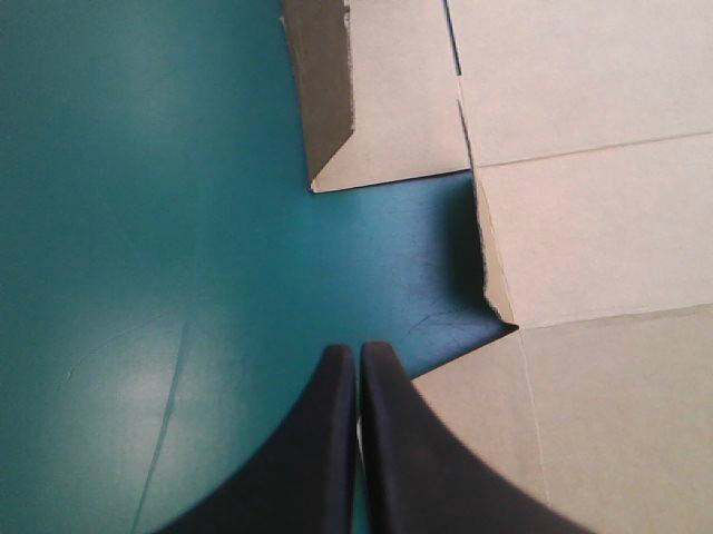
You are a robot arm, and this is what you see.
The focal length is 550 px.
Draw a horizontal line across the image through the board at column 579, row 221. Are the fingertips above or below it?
In the image, the fingertips are below the board at column 579, row 221.

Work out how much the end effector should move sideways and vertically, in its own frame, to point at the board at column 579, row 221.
Go 0.135 m to the right and 0.035 m down.

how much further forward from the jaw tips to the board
0.208 m.

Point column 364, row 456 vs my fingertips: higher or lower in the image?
In the image, point column 364, row 456 appears lower than the fingertips.

